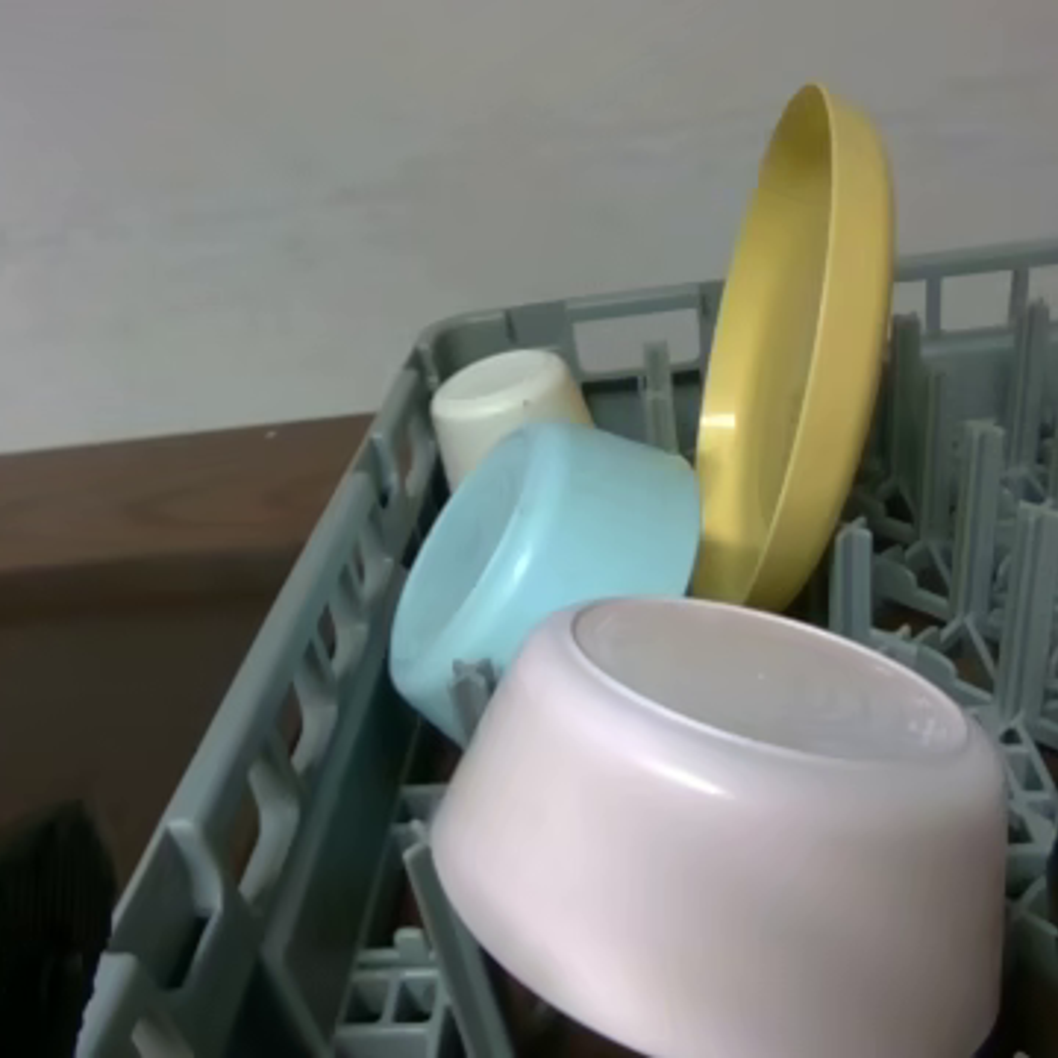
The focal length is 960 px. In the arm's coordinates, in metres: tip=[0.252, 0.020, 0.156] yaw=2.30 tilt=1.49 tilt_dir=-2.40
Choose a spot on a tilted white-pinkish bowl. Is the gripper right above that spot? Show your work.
Tilted white-pinkish bowl: pixel (733, 809)
Where the gripper would land: below the image
Gap right in the image ≈ 0.019 m
Gap up in the image ≈ 0.044 m
Image right, in the arm's axes = (cos(yaw), sin(yaw)) = (cos(2.30), sin(2.30)) = (-0.666, 0.746)
Image up, in the arm's axes = (-sin(yaw), cos(yaw)) = (-0.746, -0.666)
Move = gap right × image right + gap up × image up = 0.019 × (-0.666, 0.746) + 0.044 × (-0.746, -0.666) = (-0.045, -0.015) m
New position = tip + move = (0.252, 0.020) + (-0.045, -0.015) = (0.207, 0.005) m
Distance to move = √((-0.045)² + (-0.015)²) = 0.047 m
Lined up (within 0.02 m)? 0.047 ≥ 0.02, so no
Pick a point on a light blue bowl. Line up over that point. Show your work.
Light blue bowl: pixel (545, 559)
Where the gripper would land: below the image
Gap right in the image ≈ -0.016 m
Gap up in the image ≈ 0.154 m
Image right, in the arm's axes = (cos(yaw), sin(yaw)) = (cos(2.30), sin(2.30)) = (-0.666, 0.746)
Image up, in the arm's axes = (-sin(yaw), cos(yaw)) = (-0.746, -0.666)
Move = gap right × image right + gap up × image up = -0.016 × (-0.666, 0.746) + 0.154 × (-0.746, -0.666) = (-0.104, -0.115) m
New position = tip + move = (0.252, 0.020) + (-0.104, -0.115) = (0.148, -0.095) m
Distance to move = √((-0.104)² + (-0.115)²) = 0.155 m
Already lined up (within 0.02 m)? 0.155 ≥ 0.02, so no
